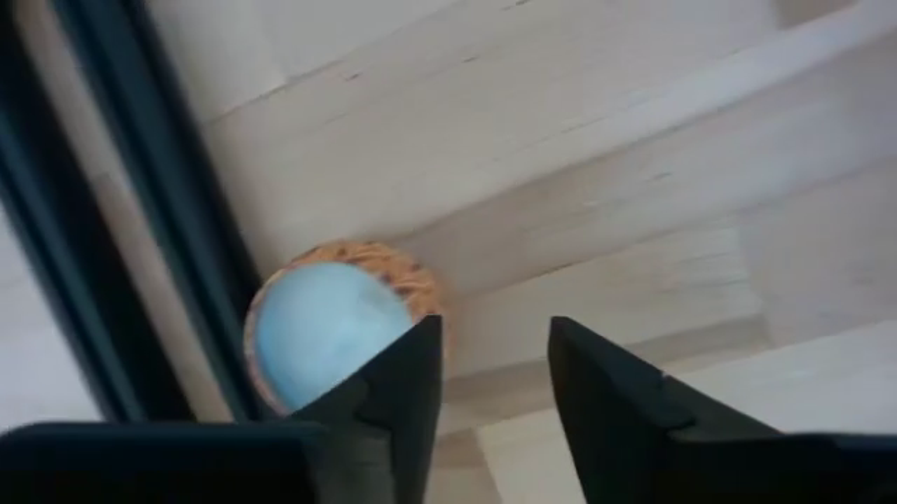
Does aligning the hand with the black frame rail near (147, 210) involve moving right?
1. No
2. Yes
1
